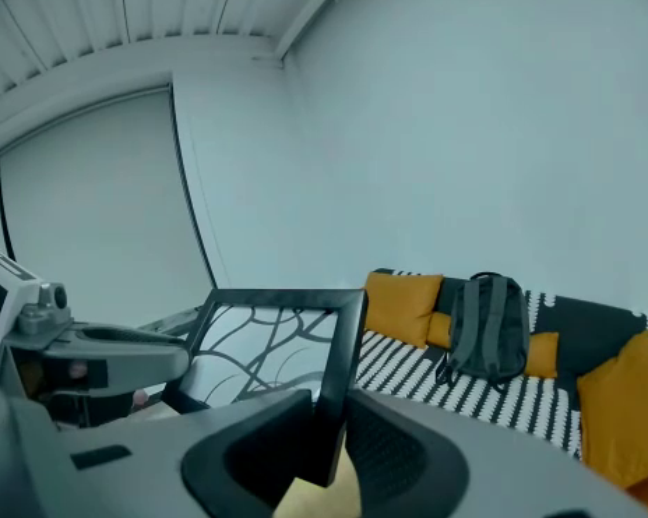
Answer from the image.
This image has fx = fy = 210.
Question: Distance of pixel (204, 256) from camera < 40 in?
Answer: No.

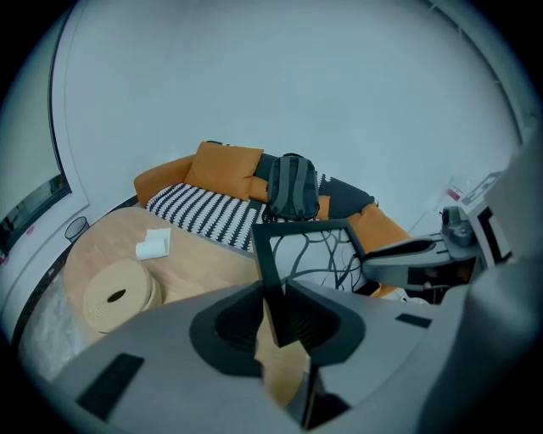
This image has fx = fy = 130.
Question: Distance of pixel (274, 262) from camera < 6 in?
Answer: Yes.

